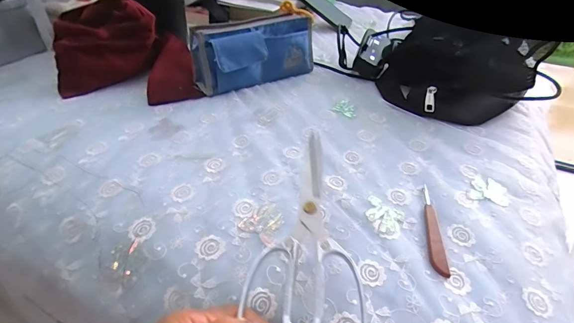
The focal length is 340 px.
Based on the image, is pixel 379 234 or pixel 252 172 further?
pixel 252 172

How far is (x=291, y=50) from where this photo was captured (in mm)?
541

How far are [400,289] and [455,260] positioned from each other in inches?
2.48

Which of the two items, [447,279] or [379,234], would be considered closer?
[447,279]

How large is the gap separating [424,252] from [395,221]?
39 mm

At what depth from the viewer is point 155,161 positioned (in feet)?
1.271

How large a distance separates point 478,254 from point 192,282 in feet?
0.813

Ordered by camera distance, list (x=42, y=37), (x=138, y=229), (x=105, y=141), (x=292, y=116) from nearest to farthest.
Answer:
1. (x=138, y=229)
2. (x=105, y=141)
3. (x=292, y=116)
4. (x=42, y=37)

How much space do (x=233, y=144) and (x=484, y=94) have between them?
14.33 inches

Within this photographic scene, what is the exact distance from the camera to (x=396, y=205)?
338mm

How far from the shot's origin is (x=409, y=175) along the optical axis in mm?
374

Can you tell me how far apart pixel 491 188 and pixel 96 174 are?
42.3 centimetres

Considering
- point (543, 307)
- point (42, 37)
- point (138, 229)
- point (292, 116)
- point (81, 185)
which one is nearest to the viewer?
point (543, 307)

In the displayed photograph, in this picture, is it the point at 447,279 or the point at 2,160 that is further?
the point at 2,160

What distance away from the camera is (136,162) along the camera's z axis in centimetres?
38.2

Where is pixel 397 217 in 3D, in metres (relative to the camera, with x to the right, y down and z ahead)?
(0.107, 0.055, 0.322)

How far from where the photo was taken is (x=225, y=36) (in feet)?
1.547

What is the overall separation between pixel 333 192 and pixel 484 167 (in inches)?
7.49

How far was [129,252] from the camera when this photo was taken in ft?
0.997

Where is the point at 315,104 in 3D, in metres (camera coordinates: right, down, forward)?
(0.043, -0.083, 0.495)

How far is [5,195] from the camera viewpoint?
0.357 meters

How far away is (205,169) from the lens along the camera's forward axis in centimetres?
37.6

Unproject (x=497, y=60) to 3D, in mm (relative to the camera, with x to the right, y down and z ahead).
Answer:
(353, -168, 556)
